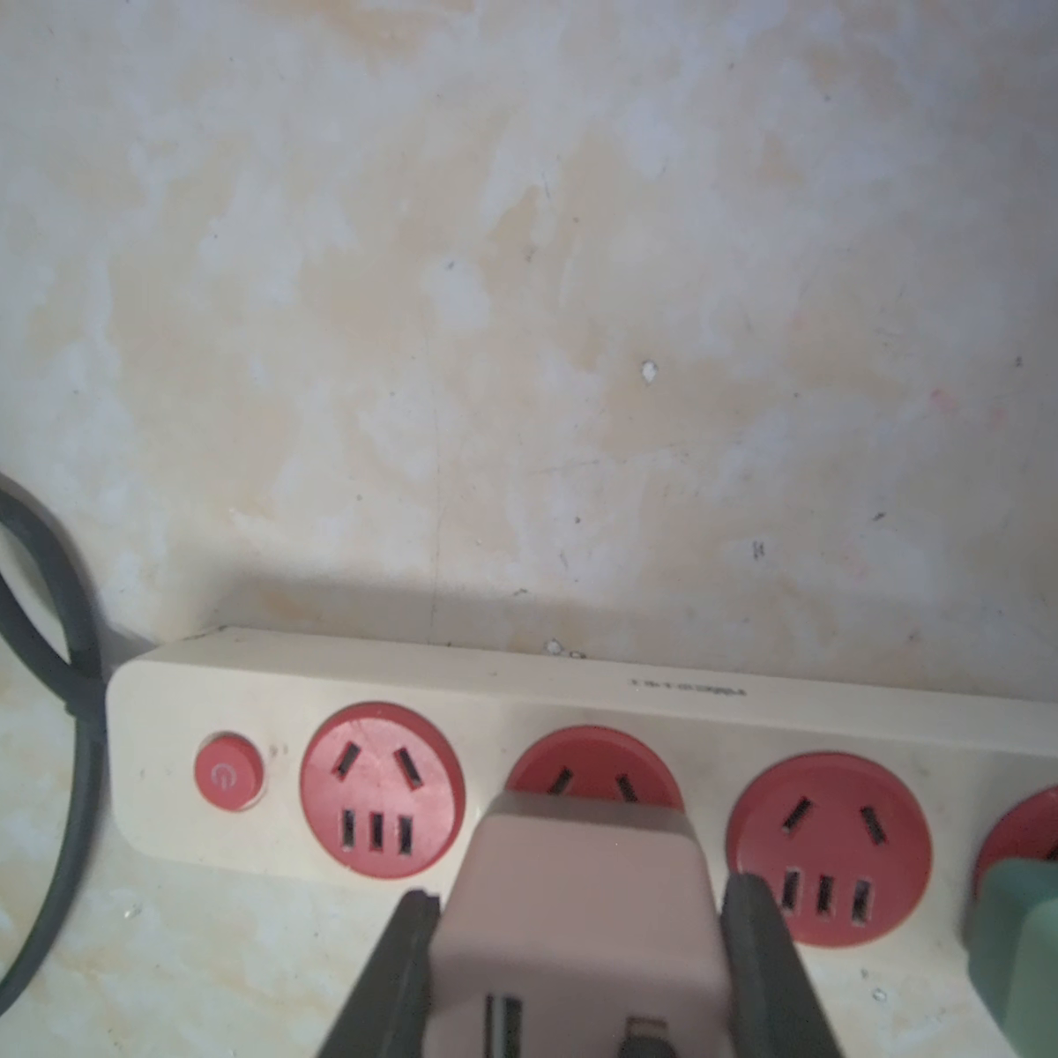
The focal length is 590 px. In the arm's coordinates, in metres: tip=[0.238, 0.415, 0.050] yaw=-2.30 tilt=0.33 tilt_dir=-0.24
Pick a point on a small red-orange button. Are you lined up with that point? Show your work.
Small red-orange button: pixel (230, 775)
Spot straight below the gripper: (525, 901)
Gap right in the image ≈ -0.060 m
Gap up in the image ≈ 0.008 m
Image right, in the arm's axes = (cos(yaw), sin(yaw)) = (cos(-2.30), sin(-2.30)) = (-0.666, -0.746)
Image up, in the arm's axes = (-sin(yaw), cos(yaw)) = (0.746, -0.666)
Move = gap right · image right + gap up · image up = -0.060 · (-0.666, -0.746) + 0.008 · (0.746, -0.666) = (0.046, 0.039) m
Target = tip + move = (0.238, 0.415) + (0.046, 0.039) = (0.284, 0.454) m
Length of the move = √(0.046² + 0.039²) = 0.060 m
Lined up (within 0.02 m)? 0.060 ≥ 0.02, so no
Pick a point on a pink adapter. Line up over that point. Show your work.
Pink adapter: pixel (586, 862)
Spot straight below the gripper: (525, 901)
Gap right in the image ≈ 0.010 m
Gap up in the image ≈ 0.011 m
Image right, in the arm's axes = (cos(yaw), sin(yaw)) = (cos(-2.30), sin(-2.30)) = (-0.666, -0.746)
Image up, in the arm's axes = (-sin(yaw), cos(yaw)) = (0.746, -0.666)
Move = gap right · image right + gap up · image up = 0.010 · (-0.666, -0.746) + 0.011 · (0.746, -0.666) = (0.002, -0.015) m
Target = tip + move = (0.238, 0.415) + (0.002, -0.015) = (0.240, 0.400) m
Length of the move = √(0.002² + (-0.015)²) = 0.015 m
Lined up before the move (within 0.02 m)? 0.015 < 0.02, so yes
